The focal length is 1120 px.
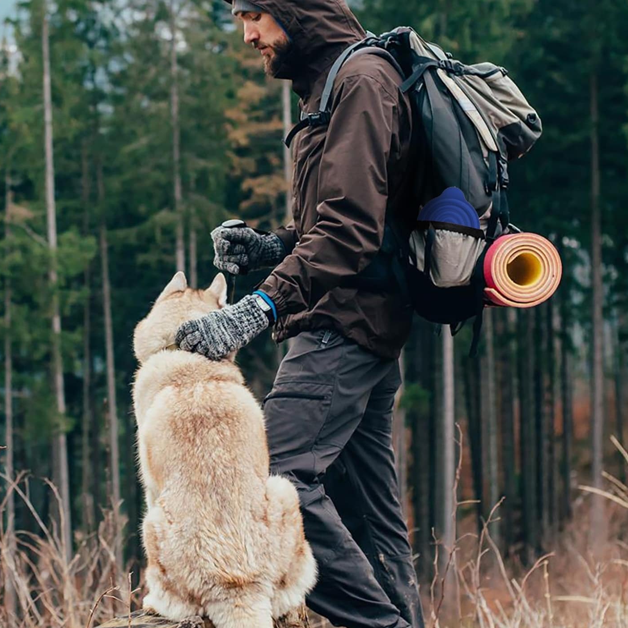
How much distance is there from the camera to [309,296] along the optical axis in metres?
3.71

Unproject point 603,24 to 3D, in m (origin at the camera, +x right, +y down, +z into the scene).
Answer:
(6.81, -6.82, 26.43)

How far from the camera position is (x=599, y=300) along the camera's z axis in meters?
27.9

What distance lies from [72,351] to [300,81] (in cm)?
2591

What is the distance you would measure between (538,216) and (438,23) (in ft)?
21.3

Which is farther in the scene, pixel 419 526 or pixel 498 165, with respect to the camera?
pixel 419 526

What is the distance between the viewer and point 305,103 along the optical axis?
419cm

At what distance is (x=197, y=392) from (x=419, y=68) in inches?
53.9

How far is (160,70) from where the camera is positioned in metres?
27.6

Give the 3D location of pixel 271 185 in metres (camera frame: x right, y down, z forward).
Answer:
(-0.96, -2.90, 25.24)

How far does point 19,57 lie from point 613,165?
15.8m

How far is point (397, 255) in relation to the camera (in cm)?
402

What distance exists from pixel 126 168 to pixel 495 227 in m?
26.6

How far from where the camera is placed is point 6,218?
28225mm

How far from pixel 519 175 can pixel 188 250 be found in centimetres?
847

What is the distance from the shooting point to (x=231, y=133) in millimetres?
26960

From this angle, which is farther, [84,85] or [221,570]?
[84,85]

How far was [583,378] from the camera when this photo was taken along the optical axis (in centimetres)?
4832

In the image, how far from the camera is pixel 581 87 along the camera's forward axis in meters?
27.0

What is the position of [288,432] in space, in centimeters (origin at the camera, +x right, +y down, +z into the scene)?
(-9, 40, 386)
